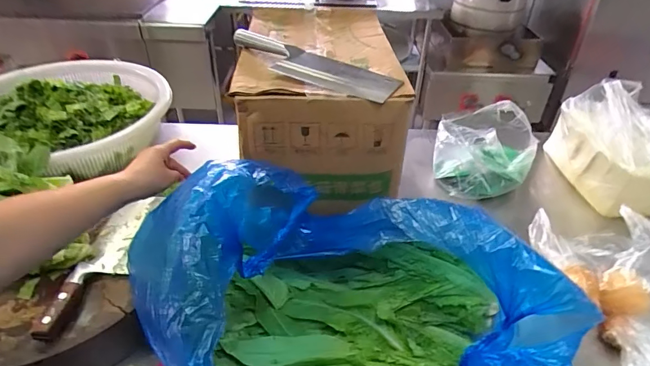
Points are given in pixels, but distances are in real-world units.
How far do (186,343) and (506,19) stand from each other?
8.097 feet

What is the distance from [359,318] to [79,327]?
0.390 metres

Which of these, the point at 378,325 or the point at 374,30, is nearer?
the point at 378,325

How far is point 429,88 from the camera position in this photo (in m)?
2.482

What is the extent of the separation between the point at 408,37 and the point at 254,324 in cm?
241.7

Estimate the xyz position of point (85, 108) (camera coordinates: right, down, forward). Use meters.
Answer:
(-0.526, -0.164, 0.929)

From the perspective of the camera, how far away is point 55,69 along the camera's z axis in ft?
3.825

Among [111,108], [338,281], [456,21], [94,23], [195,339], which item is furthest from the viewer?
[456,21]

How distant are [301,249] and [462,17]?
2249 mm

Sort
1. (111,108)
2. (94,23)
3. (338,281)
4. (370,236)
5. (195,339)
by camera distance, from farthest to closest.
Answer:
(94,23), (111,108), (338,281), (370,236), (195,339)

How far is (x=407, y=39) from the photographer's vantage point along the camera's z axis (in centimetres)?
267.8

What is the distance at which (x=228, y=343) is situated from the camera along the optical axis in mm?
585

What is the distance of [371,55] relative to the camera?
0.778m

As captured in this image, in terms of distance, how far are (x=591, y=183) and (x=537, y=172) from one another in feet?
0.750

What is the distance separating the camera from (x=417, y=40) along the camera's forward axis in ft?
8.664

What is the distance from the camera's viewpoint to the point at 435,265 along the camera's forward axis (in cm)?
64.5

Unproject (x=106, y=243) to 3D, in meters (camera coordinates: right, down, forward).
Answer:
(-0.362, 0.100, 0.703)

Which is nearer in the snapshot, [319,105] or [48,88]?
[319,105]

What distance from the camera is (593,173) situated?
95.8 cm

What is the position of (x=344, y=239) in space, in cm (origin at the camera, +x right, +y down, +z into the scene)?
(2.8, 8.0, 60.2)

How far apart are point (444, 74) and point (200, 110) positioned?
4.583ft

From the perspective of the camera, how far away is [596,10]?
7.236ft
